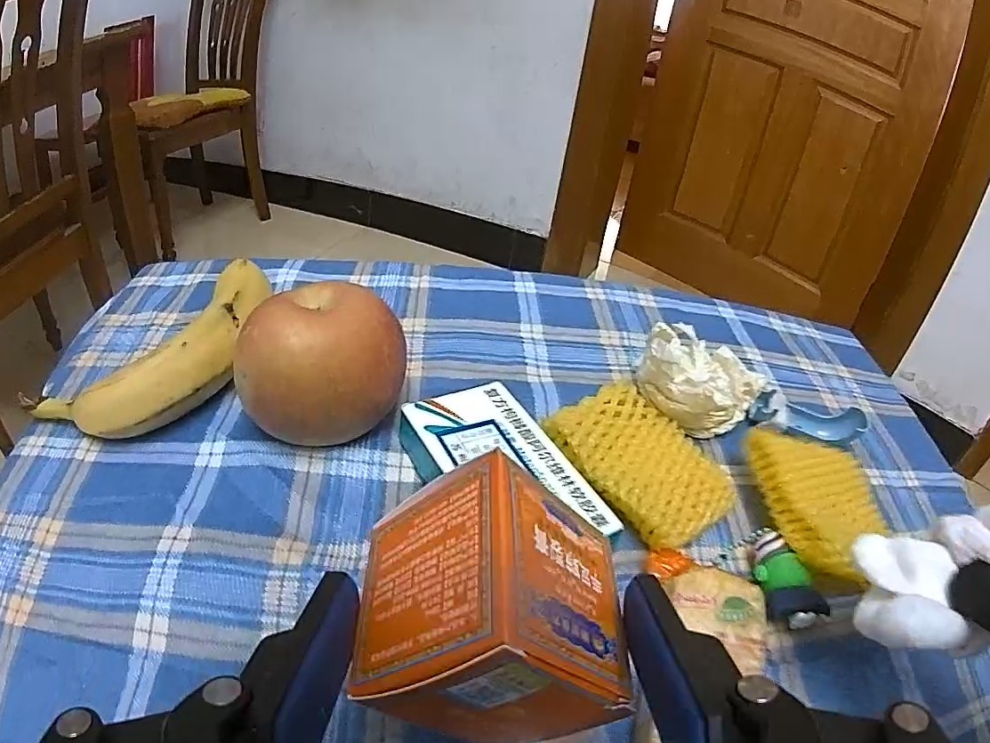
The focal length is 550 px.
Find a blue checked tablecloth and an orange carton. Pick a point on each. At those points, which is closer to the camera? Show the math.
Blue checked tablecloth: pixel (147, 567), depth ≈ 17.2 cm
Orange carton: pixel (451, 567), depth ≈ 10.2 cm
Depths: 10.2 < 17.2
Answer: orange carton
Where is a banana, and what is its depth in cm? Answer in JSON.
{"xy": [165, 380], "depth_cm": 20.6}
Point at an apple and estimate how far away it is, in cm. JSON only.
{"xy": [320, 362], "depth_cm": 19.2}
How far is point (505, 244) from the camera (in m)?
1.457
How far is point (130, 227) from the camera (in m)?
0.969
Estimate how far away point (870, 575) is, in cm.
14.1
